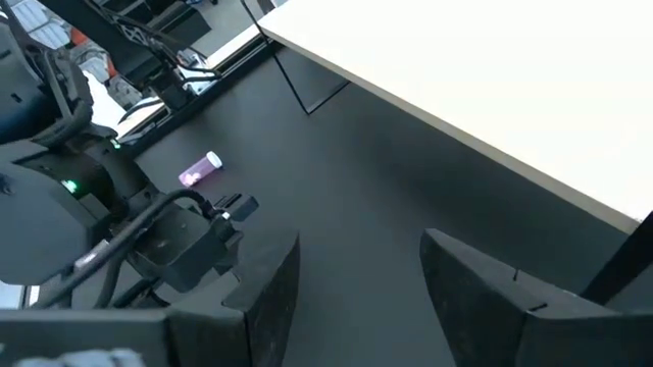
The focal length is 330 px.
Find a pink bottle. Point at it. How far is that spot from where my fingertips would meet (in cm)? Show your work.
Where the fingertips would meet: pixel (360, 241), depth: about 10.9 cm
Pink bottle: pixel (209, 163), depth: about 49.5 cm
Ahead = object depth - fingertip depth = 49.5 - 10.9 = 38.6 cm
Right of the fingertips: about -18.8 cm
Down from the fingertips: about -5.1 cm
Straight-line distance = sqrt(ahead^2 + right^2 + down^2) = sqrt(38.6^2 + (-18.8)^2 + (-5.1)^2) = 43.2 cm
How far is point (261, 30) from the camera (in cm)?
39.0
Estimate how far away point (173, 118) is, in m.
0.633
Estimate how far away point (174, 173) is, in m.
0.543
